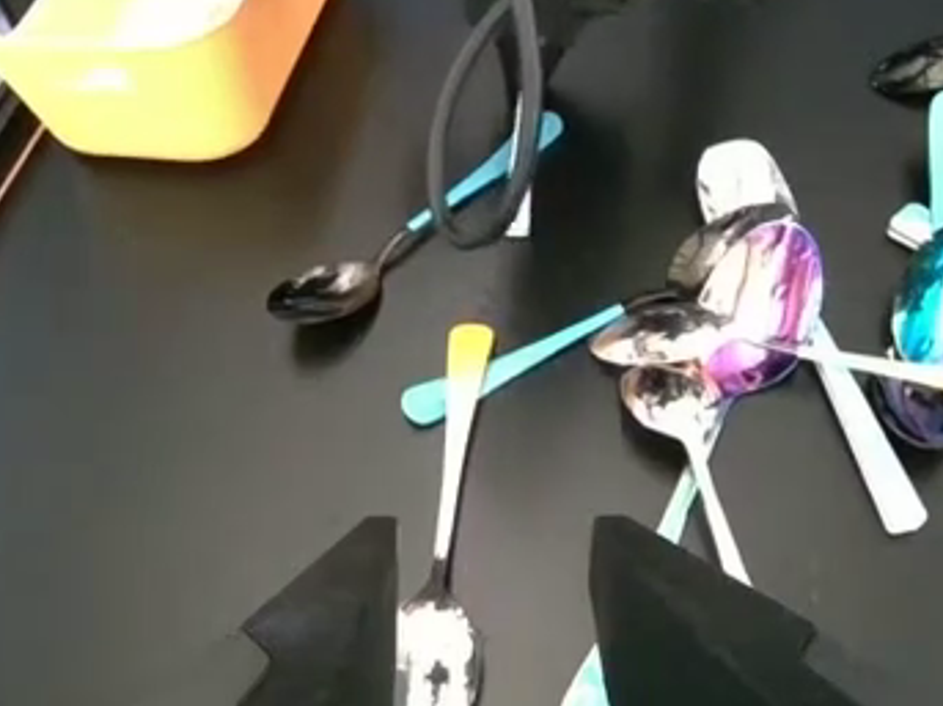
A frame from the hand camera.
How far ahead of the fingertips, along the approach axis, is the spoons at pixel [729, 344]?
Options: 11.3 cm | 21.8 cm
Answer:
21.8 cm
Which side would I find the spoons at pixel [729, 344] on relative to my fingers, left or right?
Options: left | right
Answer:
right
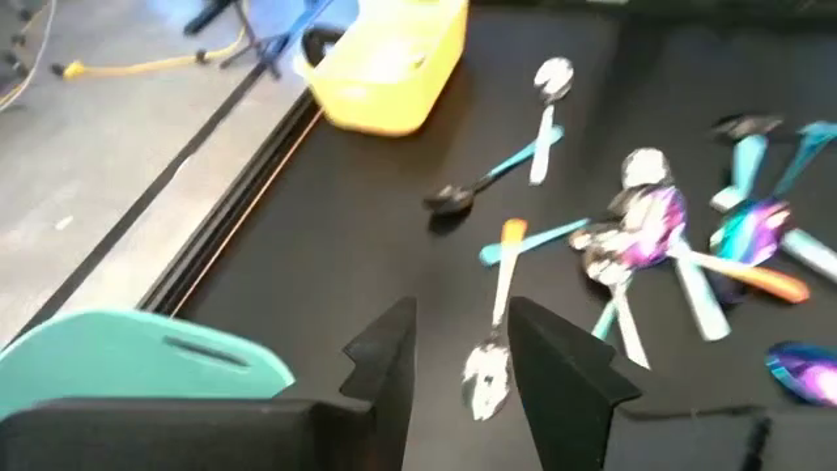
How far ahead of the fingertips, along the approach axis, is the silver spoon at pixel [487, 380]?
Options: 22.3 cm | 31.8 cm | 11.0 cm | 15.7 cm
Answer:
15.7 cm
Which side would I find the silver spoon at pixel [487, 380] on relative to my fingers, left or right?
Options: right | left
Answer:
right
